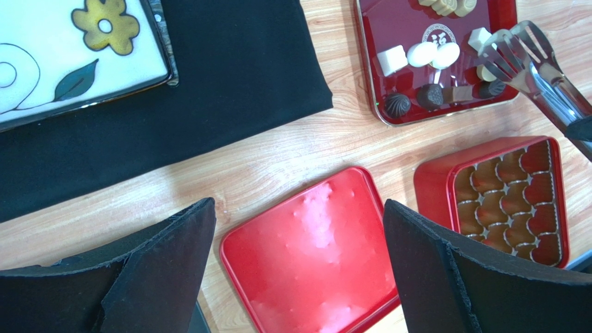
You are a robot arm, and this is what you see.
How far are the fingers' ends from the red box at (490, 188)? Use a full sentence.
Answer: From the end effector fingertips to the red box at (490, 188) it is 12.7 inches.
From the jaws, how far left or right is the red lid at (305, 255)? Use a full sentence.
Answer: Compared with the fingertips, the red lid at (305, 255) sits off to the side by 0.2 inches right.
Is the gripper going to be short of the red lid at (305, 255) even after moving 6 inches in the direction it points?
Answer: Nope.
